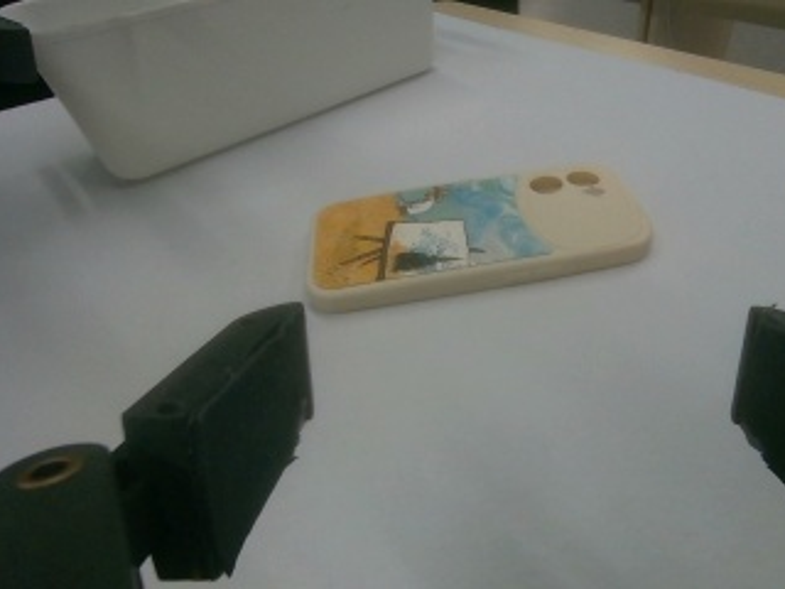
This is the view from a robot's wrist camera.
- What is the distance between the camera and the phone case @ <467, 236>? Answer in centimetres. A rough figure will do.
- 26 centimetres
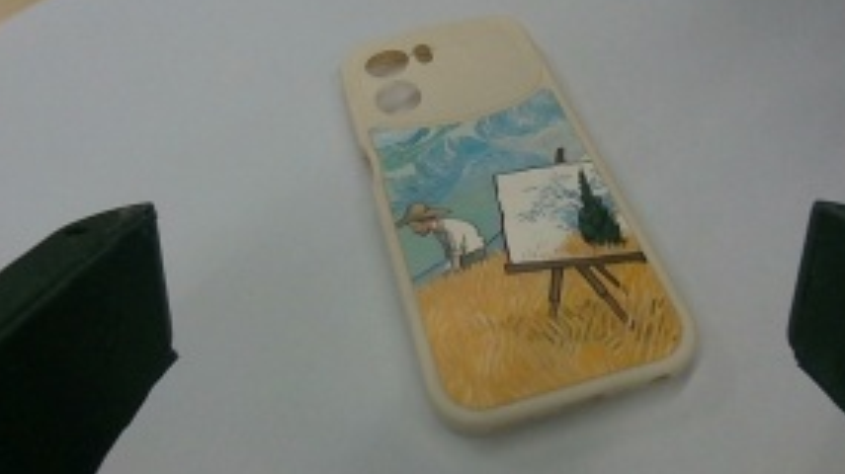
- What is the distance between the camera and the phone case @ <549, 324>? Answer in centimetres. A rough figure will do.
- 18 centimetres
